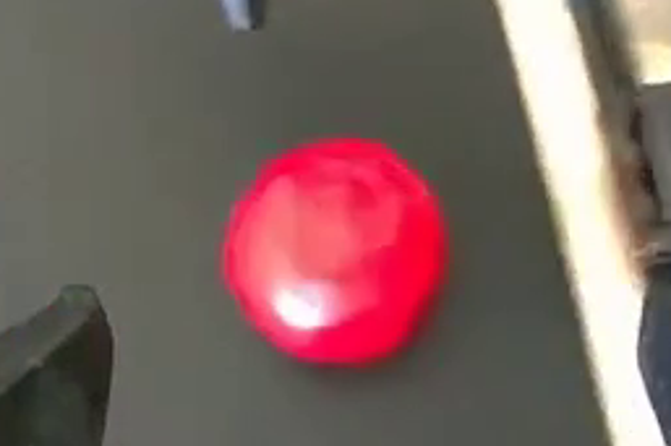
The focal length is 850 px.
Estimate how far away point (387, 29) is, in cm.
33.4
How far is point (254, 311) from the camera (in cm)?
24.1
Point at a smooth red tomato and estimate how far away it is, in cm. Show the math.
Location: (335, 251)
Opposite edges: (335, 142), (335, 363)
Apparent size = 363 - 142 = 221 px
True size ≈ 6.4 cm
Distance from the camera = focal length × true size / apparent size = 850 × 6.4 / 221 = 24.6 cm
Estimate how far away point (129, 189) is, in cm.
31.9
